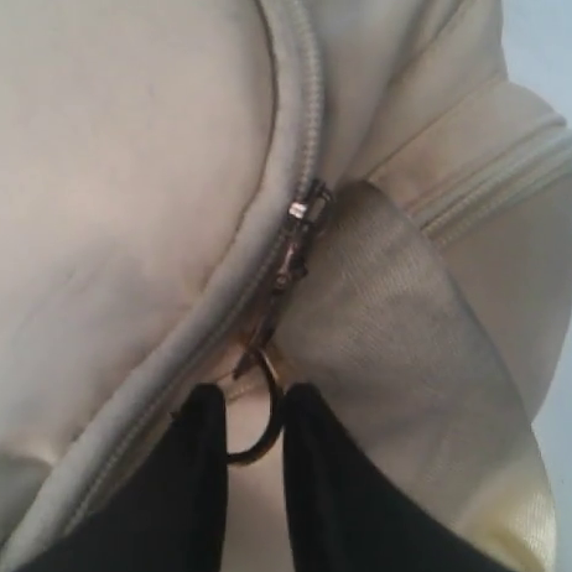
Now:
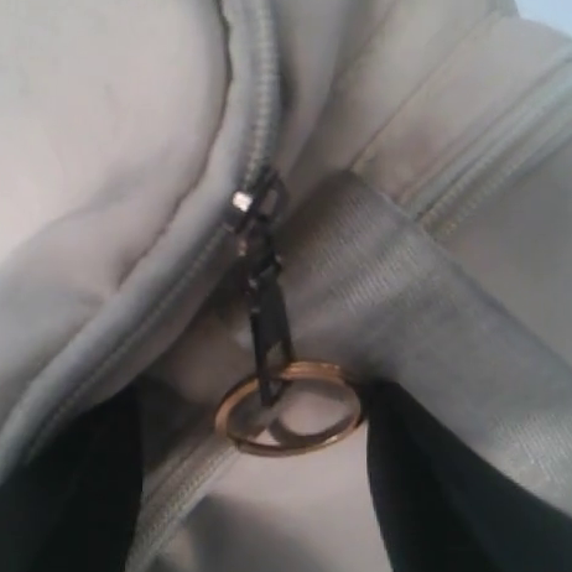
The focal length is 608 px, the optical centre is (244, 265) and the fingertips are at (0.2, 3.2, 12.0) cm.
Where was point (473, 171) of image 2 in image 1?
[466, 200]
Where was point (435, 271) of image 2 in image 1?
[431, 273]
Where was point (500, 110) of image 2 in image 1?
[492, 156]
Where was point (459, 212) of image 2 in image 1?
[451, 231]
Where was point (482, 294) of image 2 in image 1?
[462, 299]
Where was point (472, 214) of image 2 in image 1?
[461, 234]
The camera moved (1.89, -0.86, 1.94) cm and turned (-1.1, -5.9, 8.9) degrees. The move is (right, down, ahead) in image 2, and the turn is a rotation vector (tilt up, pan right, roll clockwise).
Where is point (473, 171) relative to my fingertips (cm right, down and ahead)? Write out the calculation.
In image 1: (466, 200)
Lens distortion: small
Corrected for the turn = (466, 200) rotated by (1.1, 5.9, -8.9) degrees = (526, 145)
Disparity in x = 526 − 473 = 53 px
Pixels from centre = 526 − 244 = 282 px
Depth = (focal length × move right − pixels from centre × move ahead) / disparity = (608 × 1.89 − 282 × 1.94) / 53 = (1149.12 − 547.08) / 53 = 602.04 / 53 = 11.4 cm
Right of the camera = (x − centre x) × depth / focal length = (473 − 244) × 11.4 / 608 = 4.3 cm
Down from the camera = (y − centre y) × depth / focal length = (171 − 265) × 11.4 / 608 = -1.8 cm
From the fingertips = (right, down, depth) − fingertips = (4.3, -1.8, 11.4) − (0.2, 3.2, 12.0) = (4.1, -5.0, -0.6) cm
Between the fingers? no
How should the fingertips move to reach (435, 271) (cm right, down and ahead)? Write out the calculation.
In image 1: (431, 273)
Lens distortion: small
Corrected for the turn = (431, 273) rotated by (1.1, 5.9, -8.9) degrees = (500, 226)
Disparity in x = 500 − 435 = 65 px
Pixels from centre = 500 − 244 = 256 px
Depth = (focal length × move right − pixels from centre × move ahead) / disparity = (608 × 1.89 − 256 × 1.94) / 65 = (1149.12 − 496.64) / 65 = 652.48 / 65 = 10.0 cm
Right of the camera = (x − centre x) × depth / focal length = (435 − 244) × 10.0 / 608 = 3.1 cm
Down from the camera = (y − centre y) × depth / focal length = (271 − 265) × 10.0 / 608 = 0.1 cm
From the fingertips = (right, down, depth) − fingertips = (3.1, 0.1, 10.0) − (0.2, 3.2, 12.0) = (2.9, -3.1, -2.0) cm
Between the fingers? no
